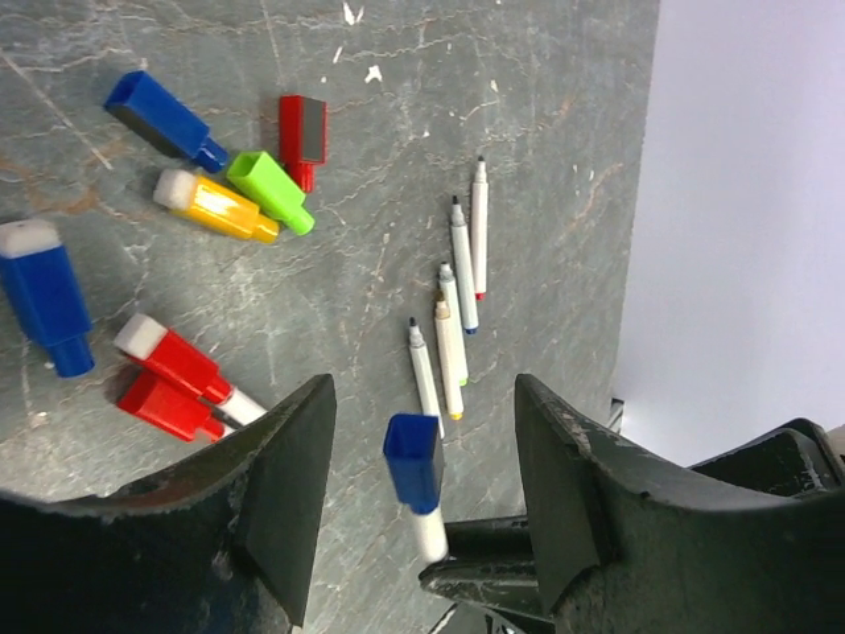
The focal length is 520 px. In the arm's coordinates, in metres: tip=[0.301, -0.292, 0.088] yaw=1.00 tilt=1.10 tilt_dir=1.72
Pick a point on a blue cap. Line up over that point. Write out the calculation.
Blue cap: at (412, 439)
Spot straight below the gripper: (247, 340)
Error right in the picture ≈ -0.026 m, after correcting for the viewing angle (in raw pixels, the point is right of the landing spot)
Error up in the picture ≈ -0.002 m
Picture right, in the arm's axes = (cos(yaw), sin(yaw)) = (cos(1.00), sin(1.00)) = (0.540, 0.841)
Picture up, in the arm's axes = (-sin(yaw), cos(yaw)) = (-0.841, 0.540)
Move = error right * picture right + error up * picture up = -0.026 * (0.540, 0.841) + (-0.002) * (-0.841, 0.540) = (-0.012, -0.023) m
New position = tip + move = (0.301, -0.292) + (-0.012, -0.023) = (0.289, -0.315) m
Distance to move = sqrt((-0.012)^2 + (-0.023)^2) = 0.026 m
Lined up already (within 0.02 m)? 0.026 >= 0.02, so no
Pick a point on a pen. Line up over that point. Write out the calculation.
Pen: at (458, 223)
Spot straight below the gripper: (247, 340)
Error right in the picture ≈ 0.138 m
Error up in the picture ≈ 0.035 m
Picture right, in the arm's axes = (cos(yaw), sin(yaw)) = (cos(1.00), sin(1.00)) = (0.540, 0.841)
Picture up, in the arm's axes = (-sin(yaw), cos(yaw)) = (-0.841, 0.540)
Move = error right * picture right + error up * picture up = 0.138 * (0.540, 0.841) + 0.035 * (-0.841, 0.540) = (0.045, 0.135) m
New position = tip + move = (0.301, -0.292) + (0.045, 0.135) = (0.346, -0.157) m
Distance to move = sqrt(0.045^2 + 0.135^2) = 0.142 m
Lined up already (within 0.02 m)? 0.142 >= 0.02, so no
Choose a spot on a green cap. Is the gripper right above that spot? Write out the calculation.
Green cap: at (256, 175)
Spot straight below the gripper: (247, 340)
Error right in the picture ≈ -0.001 m
Error up in the picture ≈ 0.060 m
Picture right, in the arm's axes = (cos(yaw), sin(yaw)) = (cos(1.00), sin(1.00)) = (0.540, 0.841)
Picture up, in the arm's axes = (-sin(yaw), cos(yaw)) = (-0.841, 0.540)
Move = error right * picture right + error up * picture up = -0.001 * (0.540, 0.841) + 0.060 * (-0.841, 0.540) = (-0.051, 0.032) m
New position = tip + move = (0.301, -0.292) + (-0.051, 0.032) = (0.250, -0.260) m
Distance to move = sqrt((-0.051)^2 + 0.032^2) = 0.060 m
Lined up (within 0.02 m)? 0.060 >= 0.02, so no
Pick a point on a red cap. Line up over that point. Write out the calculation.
Red cap: at (153, 399)
Spot straight below the gripper: (247, 340)
Error right in the picture ≈ -0.043 m
Error up in the picture ≈ -0.006 m
Picture right, in the arm's axes = (cos(yaw), sin(yaw)) = (cos(1.00), sin(1.00)) = (0.540, 0.841)
Picture up, in the arm's axes = (-sin(yaw), cos(yaw)) = (-0.841, 0.540)
Move = error right * picture right + error up * picture up = -0.043 * (0.540, 0.841) + (-0.006) * (-0.841, 0.540) = (-0.018, -0.039) m
New position = tip + move = (0.301, -0.292) + (-0.018, -0.039) = (0.283, -0.331) m
Distance to move = sqrt((-0.018)^2 + (-0.039)^2) = 0.043 m
Lined up already (within 0.02 m)? 0.043 >= 0.02, so no
